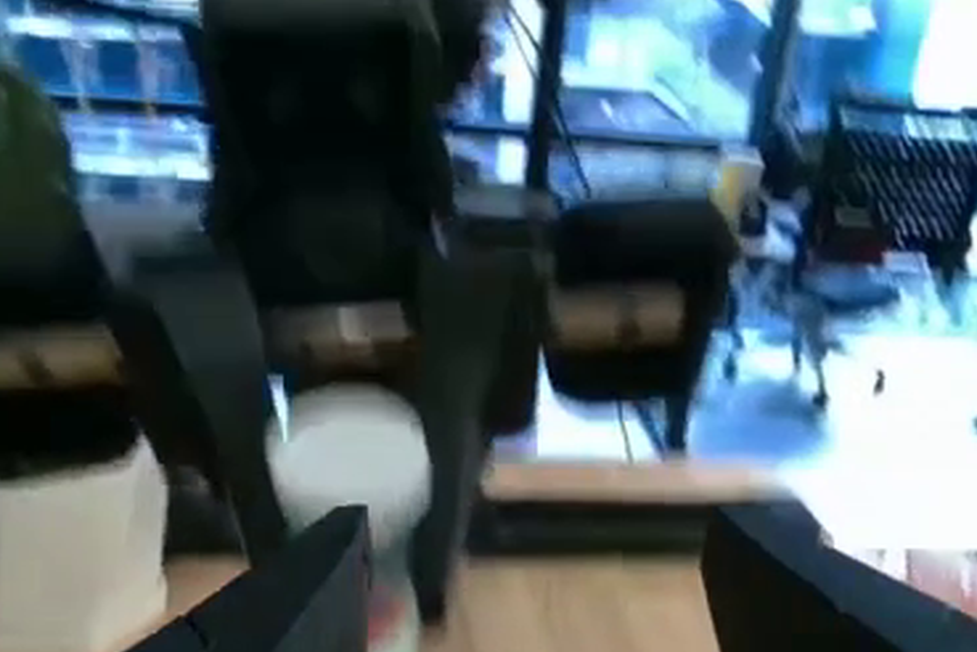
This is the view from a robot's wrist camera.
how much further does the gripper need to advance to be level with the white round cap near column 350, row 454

0.039 meters more.

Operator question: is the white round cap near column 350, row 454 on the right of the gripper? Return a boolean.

false

